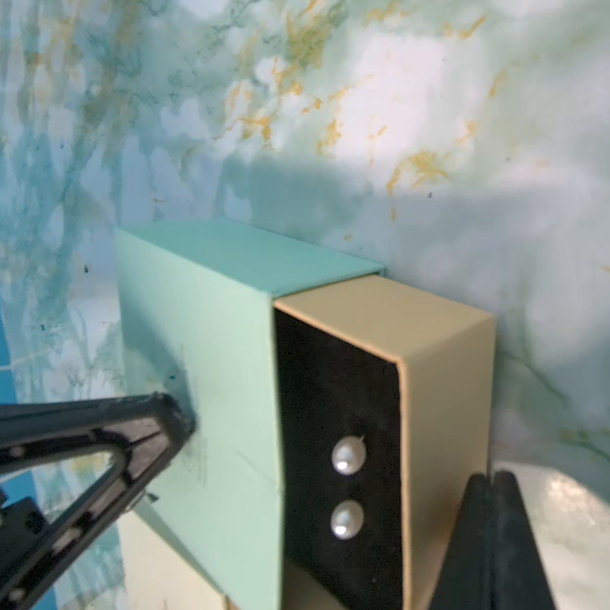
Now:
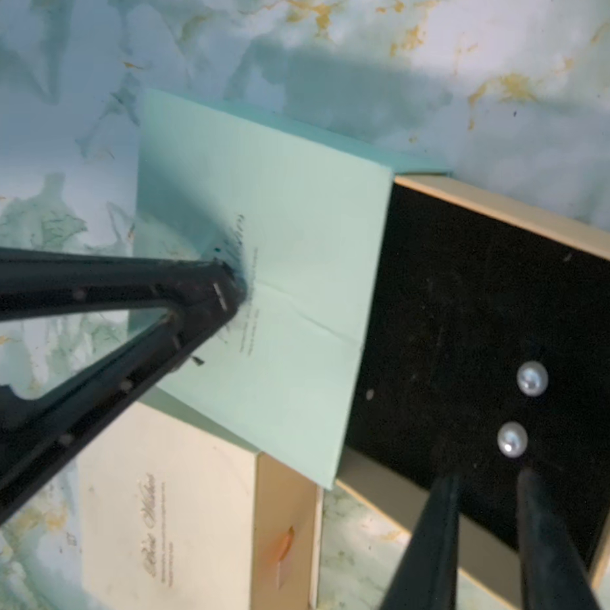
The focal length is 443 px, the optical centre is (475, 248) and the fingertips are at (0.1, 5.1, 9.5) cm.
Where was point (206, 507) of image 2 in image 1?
out of view
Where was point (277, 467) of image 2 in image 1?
out of view
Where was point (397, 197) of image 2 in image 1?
[279, 318]
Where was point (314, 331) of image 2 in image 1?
[242, 464]
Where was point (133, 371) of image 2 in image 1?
[80, 518]
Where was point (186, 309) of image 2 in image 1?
[127, 449]
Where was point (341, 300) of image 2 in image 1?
[255, 433]
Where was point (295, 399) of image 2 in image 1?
[239, 538]
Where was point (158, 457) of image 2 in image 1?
[166, 584]
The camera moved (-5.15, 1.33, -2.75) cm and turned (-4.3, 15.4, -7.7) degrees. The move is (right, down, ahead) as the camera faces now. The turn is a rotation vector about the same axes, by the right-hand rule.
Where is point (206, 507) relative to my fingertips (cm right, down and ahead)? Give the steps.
Same point in image 1: out of view, so can't triangulate
Estimated depth ≈ 15.1 cm
Right of the camera ≈ -9.2 cm
Down from the camera ≈ 8.3 cm
Offset = (right, down, depth) - fingertips = (-9.2, 8.3, 15.1) - (0.1, 5.1, 9.5) = (-9.3, 3.2, 5.6) cm
Between the fingers? no
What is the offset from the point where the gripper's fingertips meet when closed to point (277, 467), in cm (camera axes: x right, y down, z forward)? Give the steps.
Same point in image 1: out of view, so can't triangulate
Estimated depth ≈ 15.1 cm
Right of the camera ≈ -6.8 cm
Down from the camera ≈ 7.0 cm
Offset = (right, down, depth) - fingertips = (-6.8, 7.0, 15.1) - (0.1, 5.1, 9.5) = (-6.9, 1.9, 5.6) cm
Between the fingers? no
